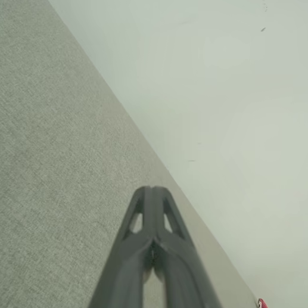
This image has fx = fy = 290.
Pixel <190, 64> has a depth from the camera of sixty centimetres.
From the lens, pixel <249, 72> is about sixty centimetres away.
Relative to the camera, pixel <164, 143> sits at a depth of sixty-eight centimetres.
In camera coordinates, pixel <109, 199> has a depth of twenty-seven centimetres.
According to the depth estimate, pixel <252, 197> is seventy-four centimetres from the camera.
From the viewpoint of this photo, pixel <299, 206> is seventy-five centimetres away.
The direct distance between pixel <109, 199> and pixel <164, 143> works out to forty-two centimetres.
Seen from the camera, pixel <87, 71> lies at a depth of thirty-eight centimetres.
